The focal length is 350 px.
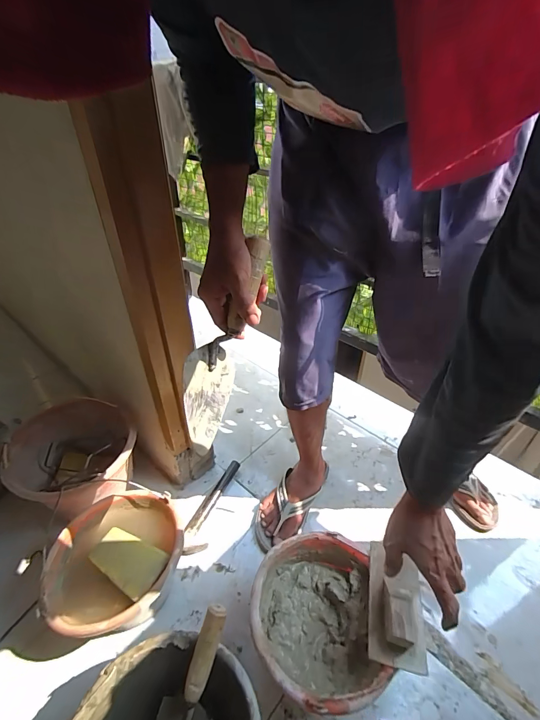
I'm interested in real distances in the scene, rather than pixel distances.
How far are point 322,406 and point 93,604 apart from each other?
22.35 inches

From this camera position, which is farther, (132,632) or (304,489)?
(304,489)

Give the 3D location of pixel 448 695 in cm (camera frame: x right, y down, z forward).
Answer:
(31.1, 58.5, 60.3)

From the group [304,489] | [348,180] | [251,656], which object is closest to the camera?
[348,180]

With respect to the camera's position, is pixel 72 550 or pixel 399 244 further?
pixel 72 550

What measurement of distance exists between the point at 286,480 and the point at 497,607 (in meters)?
0.501

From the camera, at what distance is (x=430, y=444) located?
1.354ft

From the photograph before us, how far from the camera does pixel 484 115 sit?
107mm

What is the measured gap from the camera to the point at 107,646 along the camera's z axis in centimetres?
64.7

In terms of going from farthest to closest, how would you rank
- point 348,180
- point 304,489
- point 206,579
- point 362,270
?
point 304,489 → point 206,579 → point 362,270 → point 348,180

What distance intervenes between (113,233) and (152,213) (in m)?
0.065

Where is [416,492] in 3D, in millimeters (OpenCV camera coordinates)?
(178, 161, 420)

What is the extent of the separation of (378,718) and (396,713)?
0.113ft

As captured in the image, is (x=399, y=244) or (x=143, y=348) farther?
(x=143, y=348)

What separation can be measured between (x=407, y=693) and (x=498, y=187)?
0.840 metres

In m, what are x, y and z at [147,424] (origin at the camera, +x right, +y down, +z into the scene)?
(-0.319, 0.169, 0.899)

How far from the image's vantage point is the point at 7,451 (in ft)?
2.476

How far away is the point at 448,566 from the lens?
1.433 ft

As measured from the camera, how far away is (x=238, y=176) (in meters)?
0.445

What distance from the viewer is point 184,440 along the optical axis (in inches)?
32.85

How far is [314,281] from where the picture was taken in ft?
1.805

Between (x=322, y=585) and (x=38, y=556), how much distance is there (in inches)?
24.98

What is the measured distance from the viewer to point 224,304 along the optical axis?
469 millimetres
